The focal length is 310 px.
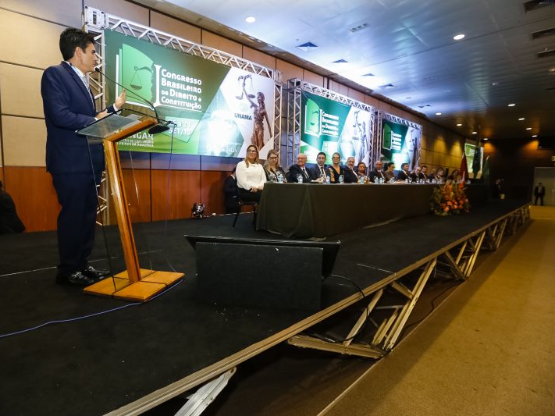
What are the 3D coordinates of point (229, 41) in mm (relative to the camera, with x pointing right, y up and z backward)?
(-889, 3085, -5660)

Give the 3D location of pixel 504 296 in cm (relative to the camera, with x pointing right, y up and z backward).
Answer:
(227, -89, -315)

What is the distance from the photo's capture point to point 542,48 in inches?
235

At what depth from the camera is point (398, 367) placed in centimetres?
187

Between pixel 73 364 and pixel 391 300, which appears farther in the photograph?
pixel 391 300

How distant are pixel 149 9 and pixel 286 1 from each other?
2.06 m

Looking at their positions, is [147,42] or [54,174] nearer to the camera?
[54,174]

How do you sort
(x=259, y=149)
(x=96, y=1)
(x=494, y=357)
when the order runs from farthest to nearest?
(x=259, y=149), (x=96, y=1), (x=494, y=357)

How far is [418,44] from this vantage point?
19.0 feet

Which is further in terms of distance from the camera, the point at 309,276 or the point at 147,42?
the point at 147,42

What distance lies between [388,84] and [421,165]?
4.87m

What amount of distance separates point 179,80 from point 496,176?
60.0 feet

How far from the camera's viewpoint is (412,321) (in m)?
2.58

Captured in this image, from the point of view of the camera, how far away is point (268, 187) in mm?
3108

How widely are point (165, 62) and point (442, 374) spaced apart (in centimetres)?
482

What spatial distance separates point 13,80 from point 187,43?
2385 mm

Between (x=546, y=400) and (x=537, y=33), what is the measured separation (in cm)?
627

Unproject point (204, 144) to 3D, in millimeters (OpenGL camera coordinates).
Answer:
(-1200, 1040, -5008)

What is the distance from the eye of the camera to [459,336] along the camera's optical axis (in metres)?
2.29

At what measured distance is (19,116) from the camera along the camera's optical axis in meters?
3.59

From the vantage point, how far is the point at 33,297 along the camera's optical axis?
5.06ft

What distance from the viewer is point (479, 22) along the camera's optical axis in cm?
499

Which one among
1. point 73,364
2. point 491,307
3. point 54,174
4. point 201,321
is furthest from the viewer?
point 491,307
